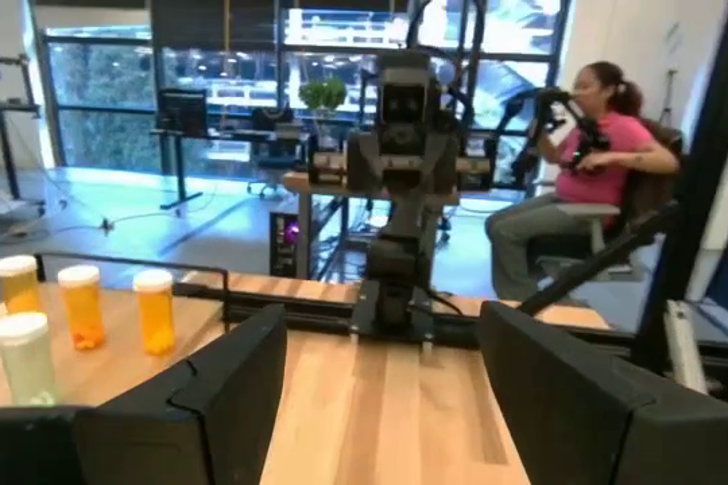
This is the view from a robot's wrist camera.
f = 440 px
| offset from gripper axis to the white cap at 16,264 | 26.2 cm to the left, 7.1 cm down |
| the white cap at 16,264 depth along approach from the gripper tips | 21.1 cm |
